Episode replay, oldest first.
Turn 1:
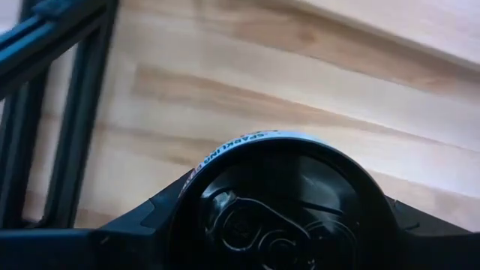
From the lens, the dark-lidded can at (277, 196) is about 75 millimeters away.
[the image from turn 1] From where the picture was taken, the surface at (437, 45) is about 190 millimeters away.
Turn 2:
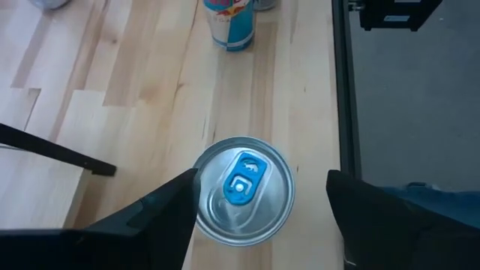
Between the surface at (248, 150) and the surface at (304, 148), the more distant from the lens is the surface at (304, 148).
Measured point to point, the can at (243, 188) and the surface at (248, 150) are 19 millimeters apart.
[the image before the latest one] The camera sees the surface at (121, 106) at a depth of 242 millimeters.
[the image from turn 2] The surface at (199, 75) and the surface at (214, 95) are 34 millimeters apart.
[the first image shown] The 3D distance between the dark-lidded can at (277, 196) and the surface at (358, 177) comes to 27 millimeters.
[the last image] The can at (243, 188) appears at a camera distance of 112 millimeters.
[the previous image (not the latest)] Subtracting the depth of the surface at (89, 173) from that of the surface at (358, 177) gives -171 millimeters.
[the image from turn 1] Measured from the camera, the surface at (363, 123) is 241 millimeters away.
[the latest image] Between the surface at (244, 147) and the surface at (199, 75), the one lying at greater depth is the surface at (199, 75).
